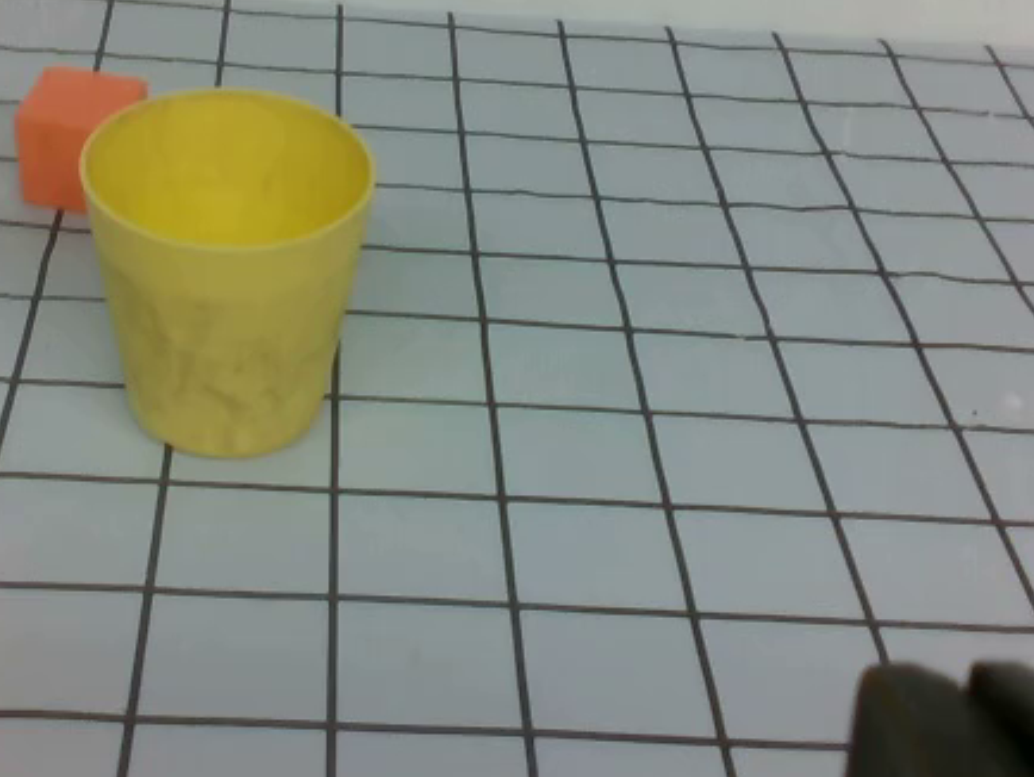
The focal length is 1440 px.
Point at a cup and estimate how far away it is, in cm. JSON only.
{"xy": [229, 268], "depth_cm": 35.1}
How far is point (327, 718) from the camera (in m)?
0.346
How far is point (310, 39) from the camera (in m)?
0.592
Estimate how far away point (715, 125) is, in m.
0.570
